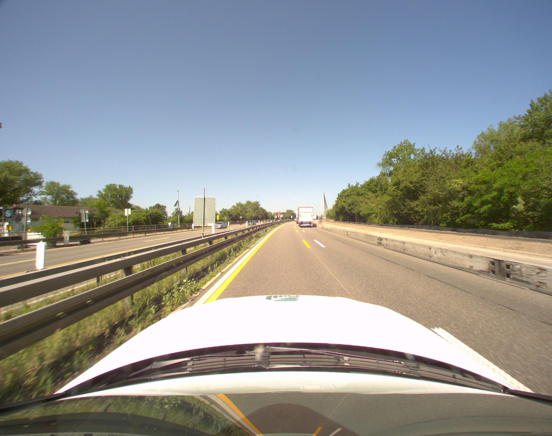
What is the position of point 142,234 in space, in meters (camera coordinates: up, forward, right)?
(-2.45, 29.58, -19.63)

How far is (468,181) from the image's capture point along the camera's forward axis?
1721 centimetres

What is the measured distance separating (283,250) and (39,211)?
64.9 m

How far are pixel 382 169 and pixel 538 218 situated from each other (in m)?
34.4

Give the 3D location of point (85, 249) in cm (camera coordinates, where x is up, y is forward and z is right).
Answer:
(-230, 1470, -1381)

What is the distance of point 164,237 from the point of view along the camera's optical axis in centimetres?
2350

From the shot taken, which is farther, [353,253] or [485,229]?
[485,229]

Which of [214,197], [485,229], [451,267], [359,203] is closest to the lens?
[451,267]

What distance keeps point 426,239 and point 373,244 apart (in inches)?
194

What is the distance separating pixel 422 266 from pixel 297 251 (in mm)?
4569

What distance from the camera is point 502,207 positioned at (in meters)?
15.9

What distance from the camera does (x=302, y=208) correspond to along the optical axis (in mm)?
33383

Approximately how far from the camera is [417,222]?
25737 mm

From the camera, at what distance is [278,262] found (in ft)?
23.0

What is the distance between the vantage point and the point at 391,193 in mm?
29125

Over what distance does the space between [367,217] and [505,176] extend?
26.2 meters

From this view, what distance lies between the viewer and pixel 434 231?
58.5 feet

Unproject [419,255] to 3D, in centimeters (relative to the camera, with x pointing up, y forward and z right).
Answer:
(-142, 762, 513)

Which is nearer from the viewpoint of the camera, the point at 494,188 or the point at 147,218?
the point at 494,188

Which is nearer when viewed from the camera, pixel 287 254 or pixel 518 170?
pixel 287 254

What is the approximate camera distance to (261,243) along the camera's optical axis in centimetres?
1270

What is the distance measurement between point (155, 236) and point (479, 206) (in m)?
33.8

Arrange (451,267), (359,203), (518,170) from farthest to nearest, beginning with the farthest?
(359,203) > (518,170) > (451,267)
